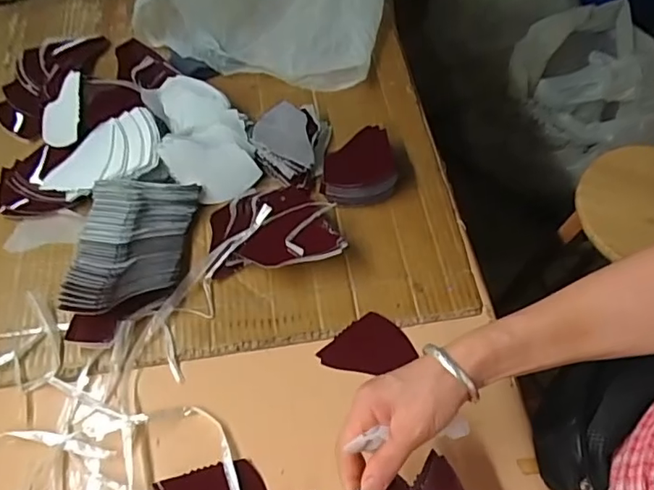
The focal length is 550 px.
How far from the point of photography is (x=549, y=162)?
4.855ft

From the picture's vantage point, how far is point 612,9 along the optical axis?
171.6cm

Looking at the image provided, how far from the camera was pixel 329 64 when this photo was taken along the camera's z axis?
76.3 centimetres

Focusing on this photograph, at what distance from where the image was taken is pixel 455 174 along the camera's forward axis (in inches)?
57.72

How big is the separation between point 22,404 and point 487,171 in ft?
4.067

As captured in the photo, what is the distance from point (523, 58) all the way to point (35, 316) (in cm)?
154.0

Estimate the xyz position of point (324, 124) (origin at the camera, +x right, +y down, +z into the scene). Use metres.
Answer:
(-0.001, -0.152, 0.725)

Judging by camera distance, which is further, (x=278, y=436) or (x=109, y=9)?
(x=109, y=9)

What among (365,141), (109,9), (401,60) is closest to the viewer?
(365,141)

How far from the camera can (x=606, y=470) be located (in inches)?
15.45

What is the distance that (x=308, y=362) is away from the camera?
1.767ft

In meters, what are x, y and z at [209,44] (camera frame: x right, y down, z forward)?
(-0.155, -0.265, 0.779)

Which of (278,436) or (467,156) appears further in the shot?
(467,156)

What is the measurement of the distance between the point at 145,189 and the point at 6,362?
0.713ft

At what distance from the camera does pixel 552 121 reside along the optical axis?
5.043ft

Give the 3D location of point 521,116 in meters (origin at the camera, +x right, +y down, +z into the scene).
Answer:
(0.554, -0.357, 1.558)

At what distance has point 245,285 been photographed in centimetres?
59.0

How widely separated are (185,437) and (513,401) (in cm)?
30.7

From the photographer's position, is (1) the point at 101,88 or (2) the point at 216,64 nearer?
(1) the point at 101,88

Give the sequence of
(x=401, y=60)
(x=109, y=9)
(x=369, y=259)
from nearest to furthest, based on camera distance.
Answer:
(x=369, y=259)
(x=401, y=60)
(x=109, y=9)

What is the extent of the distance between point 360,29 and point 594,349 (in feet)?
1.909

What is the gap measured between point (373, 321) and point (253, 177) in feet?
0.749

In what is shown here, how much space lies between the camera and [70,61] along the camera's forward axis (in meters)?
0.808
